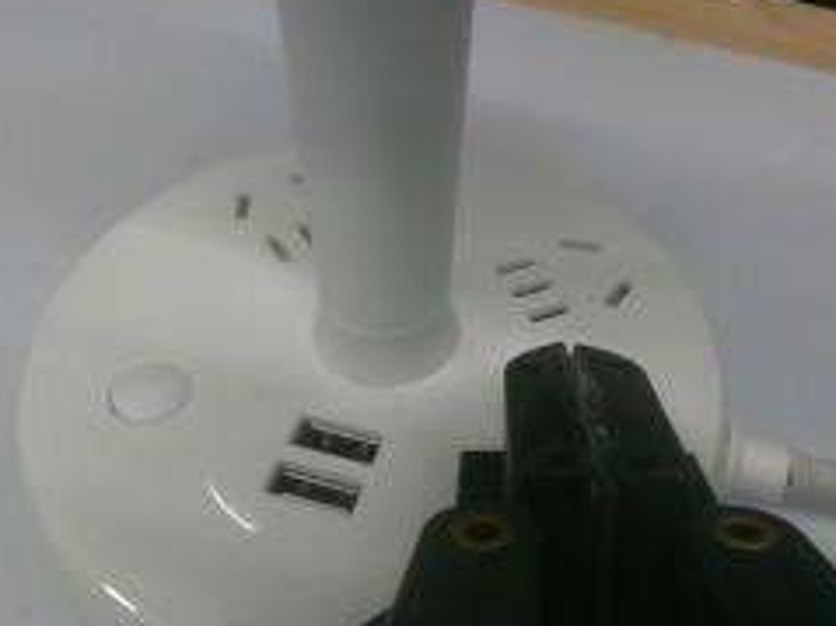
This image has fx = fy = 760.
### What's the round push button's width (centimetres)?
It's about 1.2 cm across.

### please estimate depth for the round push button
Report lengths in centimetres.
I'd estimate 11.8 cm.

